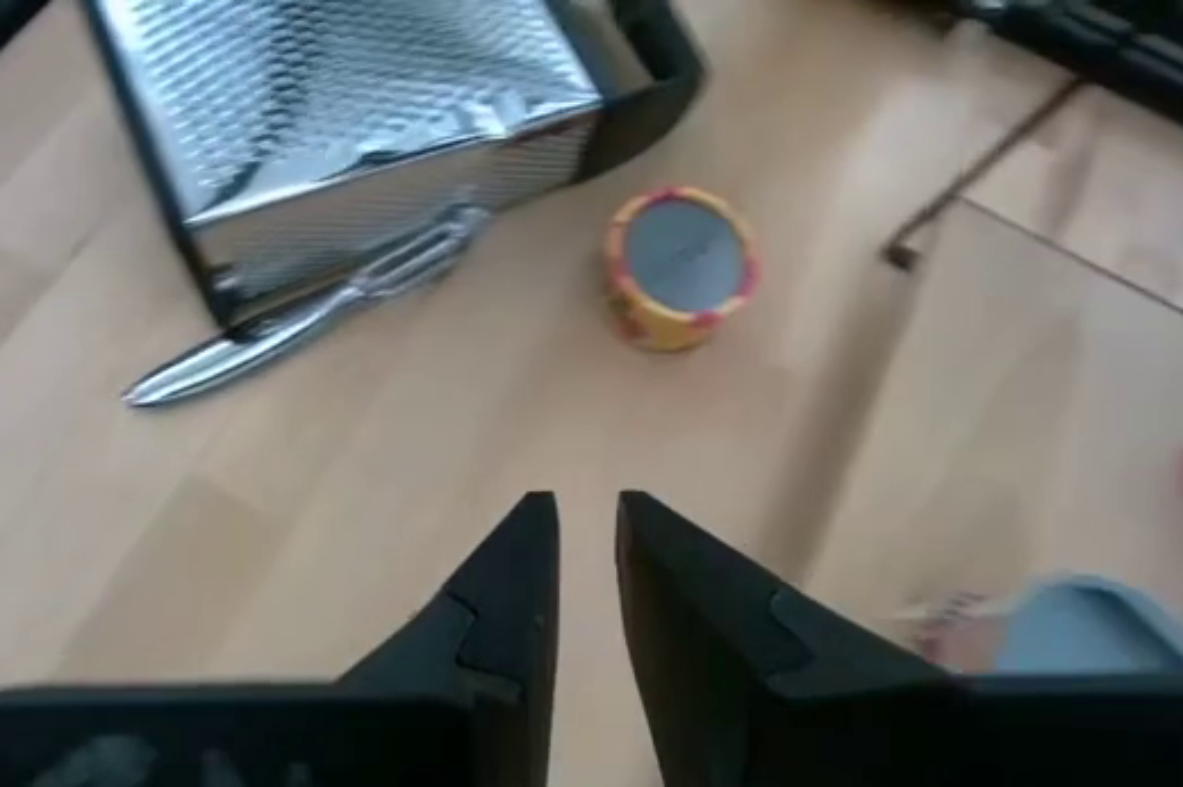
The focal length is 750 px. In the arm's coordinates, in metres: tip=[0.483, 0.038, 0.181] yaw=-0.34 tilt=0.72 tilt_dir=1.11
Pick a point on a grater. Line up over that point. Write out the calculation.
Grater: at (340, 117)
Going straight down, the gripper lands at: (498, 628)
Offset right in the picture ≈ -0.067 m
Offset up in the picture ≈ 0.171 m
Picture right, in the arm's axes = (cos(yaw), sin(yaw)) = (cos(-0.34), sin(-0.34)) = (0.943, -0.333)
Picture up, in the arm's axes = (-sin(yaw), cos(yaw)) = (0.333, 0.943)
Move = offset right * picture right + offset up * picture up = -0.067 * (0.943, -0.333) + 0.171 * (0.333, 0.943) = (-0.006, 0.184) m
Goal = tip + move = (0.483, 0.038) + (-0.006, 0.184) = (0.477, 0.222) m
Length of the move = sqrt((-0.006)^2 + 0.184^2) = 0.184 m
Already lined up (within 0.02 m)? 0.184 >= 0.02, so no
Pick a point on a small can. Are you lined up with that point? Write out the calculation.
Small can: at (679, 242)
Going straight down, the gripper lands at: (498, 628)
Offset right in the picture ≈ 0.071 m
Offset up in the picture ≈ 0.154 m
Picture right, in the arm's axes = (cos(yaw), sin(yaw)) = (cos(-0.34), sin(-0.34)) = (0.943, -0.333)
Picture up, in the arm's axes = (-sin(yaw), cos(yaw)) = (0.333, 0.943)
Move = offset right * picture right + offset up * picture up = 0.071 * (0.943, -0.333) + 0.154 * (0.333, 0.943) = (0.118, 0.122) m
Goal = tip + move = (0.483, 0.038) + (0.118, 0.122) = (0.601, 0.160) m
Length of the move = sqrt(0.118^2 + 0.122^2) = 0.170 m
Lined up (within 0.02 m)? 0.170 >= 0.02, so no
